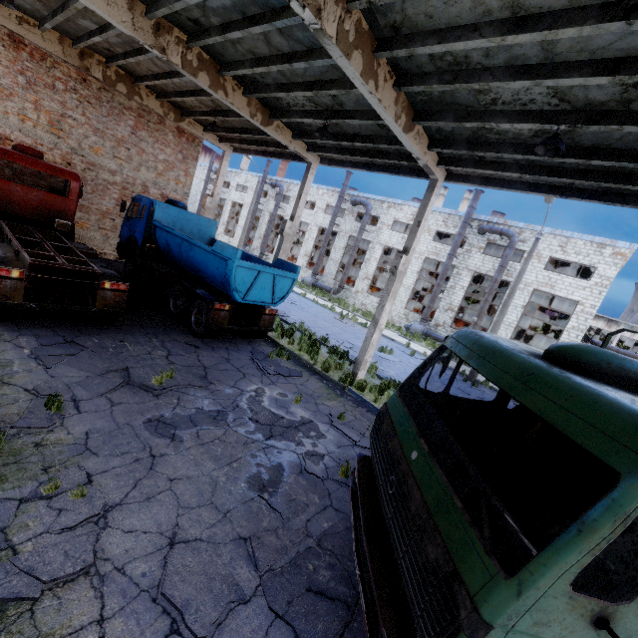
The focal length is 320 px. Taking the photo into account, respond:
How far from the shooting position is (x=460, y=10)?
17.4 ft

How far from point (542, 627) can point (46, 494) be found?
518cm

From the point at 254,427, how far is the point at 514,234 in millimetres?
25162

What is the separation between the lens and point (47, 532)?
3.61 m

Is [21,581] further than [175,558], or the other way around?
[175,558]

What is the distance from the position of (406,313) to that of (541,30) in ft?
85.7

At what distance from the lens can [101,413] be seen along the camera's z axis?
5.71m

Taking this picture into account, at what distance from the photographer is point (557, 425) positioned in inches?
89.6

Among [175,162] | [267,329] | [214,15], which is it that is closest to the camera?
[214,15]

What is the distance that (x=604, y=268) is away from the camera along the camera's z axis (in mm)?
21781

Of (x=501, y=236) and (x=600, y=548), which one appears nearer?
(x=600, y=548)

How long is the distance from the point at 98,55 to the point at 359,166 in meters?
11.6

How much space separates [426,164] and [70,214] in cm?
1276

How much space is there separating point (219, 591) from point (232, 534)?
0.76 meters

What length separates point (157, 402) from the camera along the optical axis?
6570mm

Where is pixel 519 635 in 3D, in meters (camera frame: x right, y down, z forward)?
(1.20, 1.89, 1.90)

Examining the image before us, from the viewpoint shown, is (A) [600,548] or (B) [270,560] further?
(B) [270,560]

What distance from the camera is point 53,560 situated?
10.9ft

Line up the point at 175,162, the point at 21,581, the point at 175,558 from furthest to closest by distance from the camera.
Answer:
the point at 175,162 → the point at 175,558 → the point at 21,581

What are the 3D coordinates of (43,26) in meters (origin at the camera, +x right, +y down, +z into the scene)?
(-9.63, -10.22, 11.14)

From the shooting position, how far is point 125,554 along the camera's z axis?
3.66 metres

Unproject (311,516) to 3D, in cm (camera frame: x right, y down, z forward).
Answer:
(-12, 317, 511)

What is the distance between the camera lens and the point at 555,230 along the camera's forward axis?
23.4 meters
